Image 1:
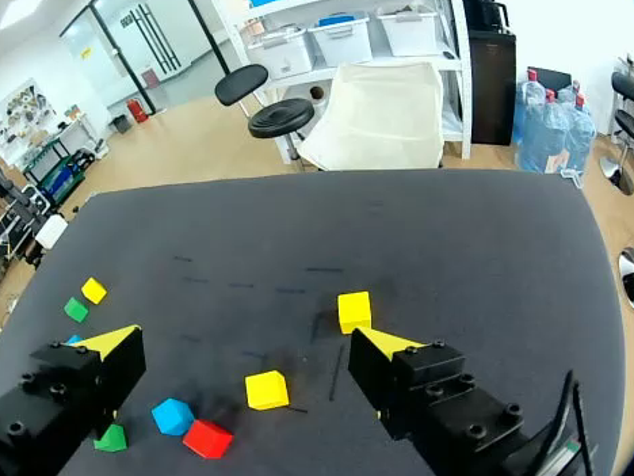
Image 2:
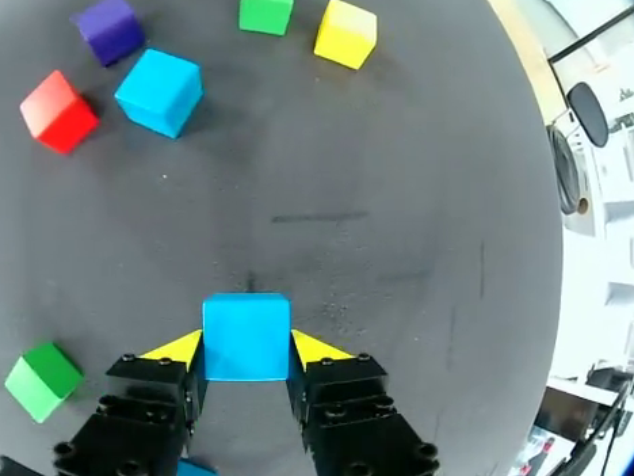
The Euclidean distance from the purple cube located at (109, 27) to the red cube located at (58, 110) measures 2.2 in.
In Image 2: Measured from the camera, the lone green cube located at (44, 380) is 3.0 in away.
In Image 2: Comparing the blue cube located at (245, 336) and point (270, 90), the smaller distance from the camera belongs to the blue cube located at (245, 336).
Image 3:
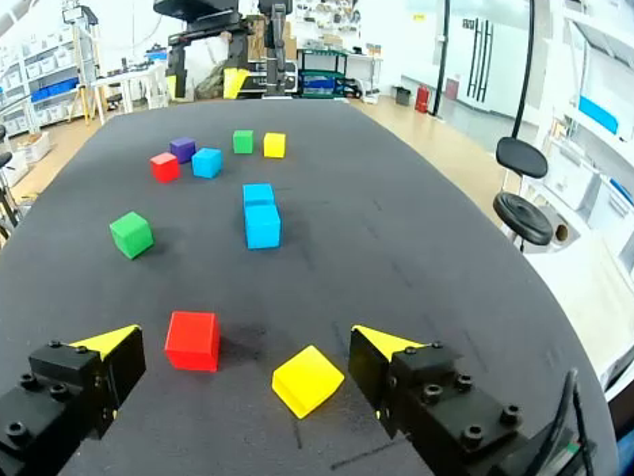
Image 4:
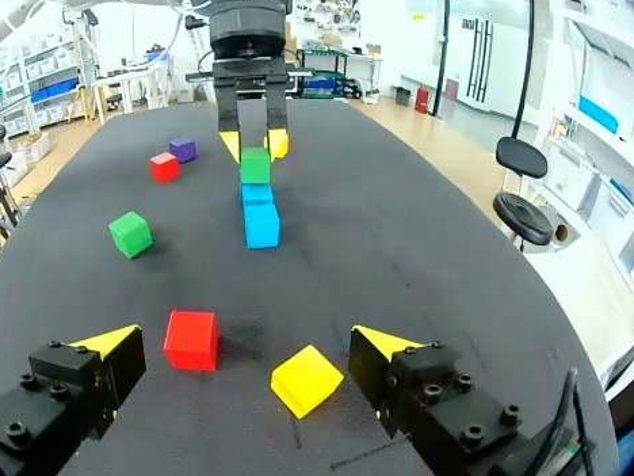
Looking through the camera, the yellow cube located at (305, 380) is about 5.9 in away.
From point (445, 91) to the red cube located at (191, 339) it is 198.1 in.
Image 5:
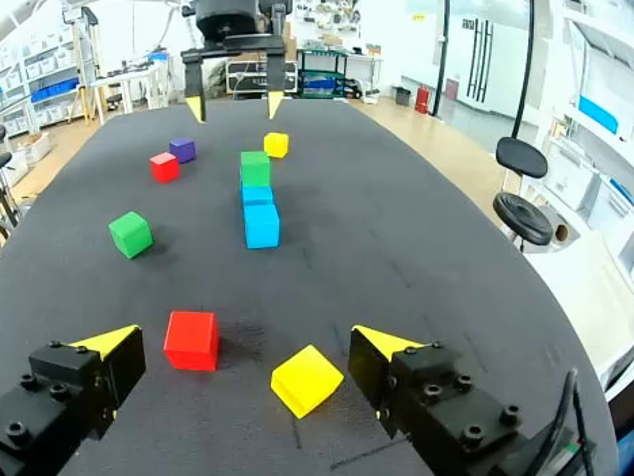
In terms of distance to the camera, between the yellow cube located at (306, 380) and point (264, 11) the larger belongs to point (264, 11).
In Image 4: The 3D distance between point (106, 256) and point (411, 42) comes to 216.4 in.
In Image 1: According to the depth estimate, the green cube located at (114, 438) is 7.9 in from the camera.
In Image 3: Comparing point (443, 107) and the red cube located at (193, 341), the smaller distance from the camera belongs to the red cube located at (193, 341).
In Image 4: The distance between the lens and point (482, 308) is 9.7 in.
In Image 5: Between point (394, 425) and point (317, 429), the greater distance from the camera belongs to point (317, 429).
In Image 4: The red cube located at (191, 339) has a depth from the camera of 6.1 in.
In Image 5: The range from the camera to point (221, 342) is 7.4 in.
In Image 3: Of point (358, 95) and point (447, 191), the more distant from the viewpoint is point (358, 95).
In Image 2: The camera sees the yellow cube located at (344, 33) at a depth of 5.2 in.
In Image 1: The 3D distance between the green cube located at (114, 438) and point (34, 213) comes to 105.8 in.
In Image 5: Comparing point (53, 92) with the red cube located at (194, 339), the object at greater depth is point (53, 92).
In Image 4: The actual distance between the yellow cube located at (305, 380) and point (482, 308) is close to 7.8 in.
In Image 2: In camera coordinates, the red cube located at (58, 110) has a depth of 3.2 in.
